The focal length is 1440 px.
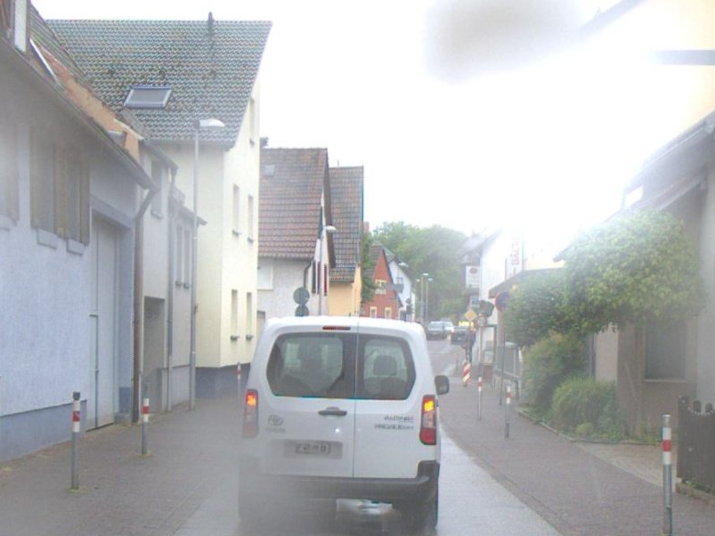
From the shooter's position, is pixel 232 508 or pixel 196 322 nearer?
pixel 232 508

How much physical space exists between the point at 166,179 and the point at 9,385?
47.4 ft

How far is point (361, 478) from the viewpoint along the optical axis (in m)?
11.9

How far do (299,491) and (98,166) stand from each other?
40.5ft

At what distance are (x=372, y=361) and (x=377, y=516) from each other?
1235 mm

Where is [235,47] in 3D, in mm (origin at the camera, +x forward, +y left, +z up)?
(43916, 3689, 6339)

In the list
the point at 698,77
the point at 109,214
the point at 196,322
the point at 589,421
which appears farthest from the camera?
the point at 698,77

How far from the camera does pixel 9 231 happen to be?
54.7 ft

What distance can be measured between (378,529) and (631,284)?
44.5 ft

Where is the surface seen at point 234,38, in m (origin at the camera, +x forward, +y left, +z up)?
(44.65, 3.78, 6.72)

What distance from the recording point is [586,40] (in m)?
38.6

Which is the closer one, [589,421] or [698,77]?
[589,421]

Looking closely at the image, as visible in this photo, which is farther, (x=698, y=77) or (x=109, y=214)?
(x=698, y=77)

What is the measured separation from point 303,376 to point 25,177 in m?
6.92

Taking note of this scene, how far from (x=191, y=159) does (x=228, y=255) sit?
2.62 meters

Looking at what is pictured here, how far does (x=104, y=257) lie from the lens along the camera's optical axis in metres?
25.4

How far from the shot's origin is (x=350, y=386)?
12.0 meters

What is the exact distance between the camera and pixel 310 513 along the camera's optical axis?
11854 millimetres

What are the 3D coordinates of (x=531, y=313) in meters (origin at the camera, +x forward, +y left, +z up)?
(36.87, -4.46, -1.13)

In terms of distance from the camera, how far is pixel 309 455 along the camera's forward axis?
39.0ft

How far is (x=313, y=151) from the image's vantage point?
66158 millimetres

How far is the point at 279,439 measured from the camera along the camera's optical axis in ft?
39.1

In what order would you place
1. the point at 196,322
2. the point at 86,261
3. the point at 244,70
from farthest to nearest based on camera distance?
1. the point at 244,70
2. the point at 196,322
3. the point at 86,261
